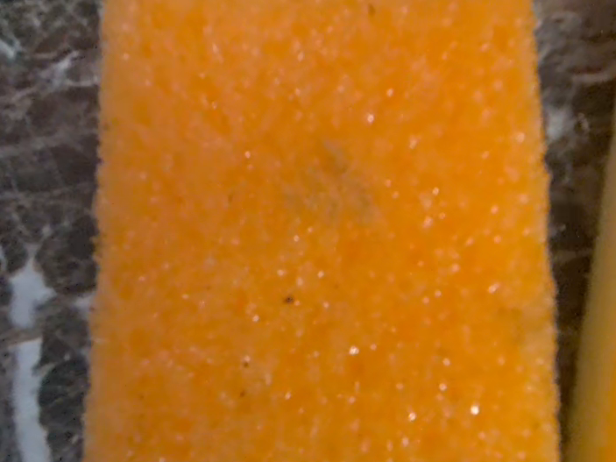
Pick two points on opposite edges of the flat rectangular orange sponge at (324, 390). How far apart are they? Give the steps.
Physical size: about 6.6 cm
Edges: (88, 395), (556, 387)
Size in pixels = sqrt((556 - 88)^2 + (395 - 387)^2) = 468 px
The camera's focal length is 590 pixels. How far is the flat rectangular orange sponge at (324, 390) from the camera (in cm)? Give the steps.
Distance from the camera = focal length * physical size / size in pixels = 590 * 6.6 / 468 = 8.3 cm
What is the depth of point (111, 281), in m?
0.086
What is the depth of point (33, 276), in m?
0.110
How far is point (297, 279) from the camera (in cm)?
8.5
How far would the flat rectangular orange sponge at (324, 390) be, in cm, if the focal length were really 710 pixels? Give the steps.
Distance from the camera = focal length * physical size / size in pixels = 710 * 6.6 / 468 = 10.0 cm
